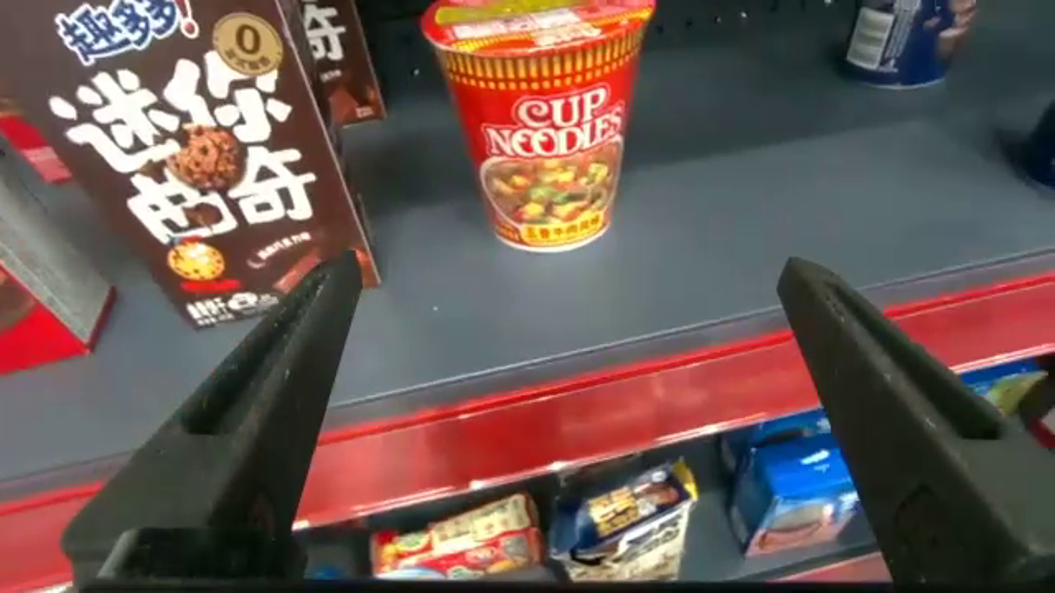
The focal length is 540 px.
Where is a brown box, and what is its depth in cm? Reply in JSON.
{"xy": [162, 91], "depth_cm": 15.6}
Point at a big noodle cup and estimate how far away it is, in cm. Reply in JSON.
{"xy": [536, 56], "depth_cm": 16.9}
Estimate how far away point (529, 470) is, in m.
0.200
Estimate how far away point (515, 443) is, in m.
0.195
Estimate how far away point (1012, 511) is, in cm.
6.6
